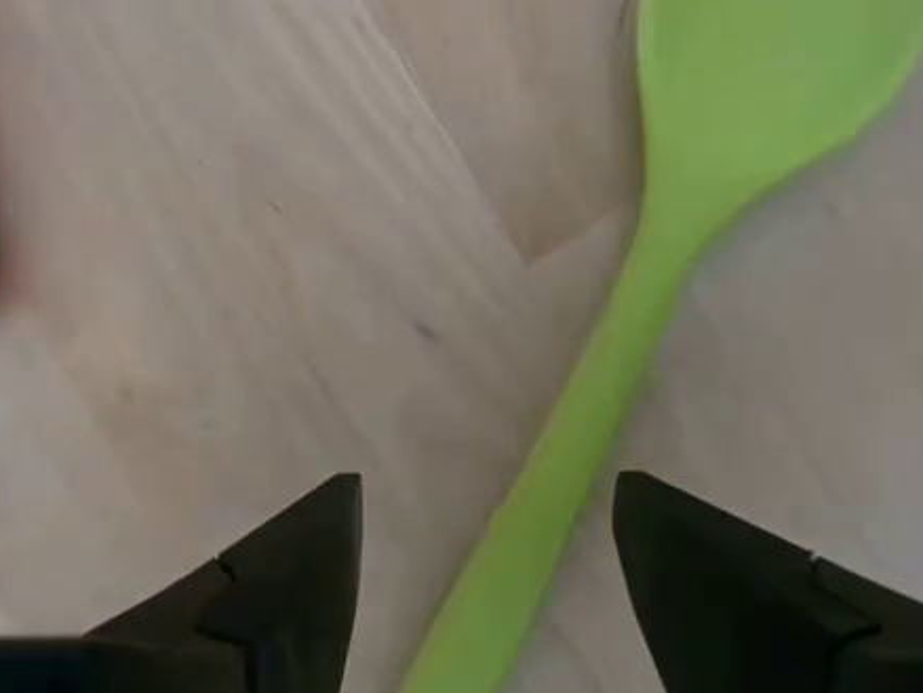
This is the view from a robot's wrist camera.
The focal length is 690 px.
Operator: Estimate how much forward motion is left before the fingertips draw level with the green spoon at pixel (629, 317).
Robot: Looks like 16 mm.
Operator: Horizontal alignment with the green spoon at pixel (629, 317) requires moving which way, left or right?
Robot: Right!
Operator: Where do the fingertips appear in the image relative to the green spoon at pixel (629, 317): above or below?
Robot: The fingertips appear below the green spoon at pixel (629, 317) in the image.
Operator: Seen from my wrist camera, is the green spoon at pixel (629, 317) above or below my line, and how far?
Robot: Estimate: 26 mm up.
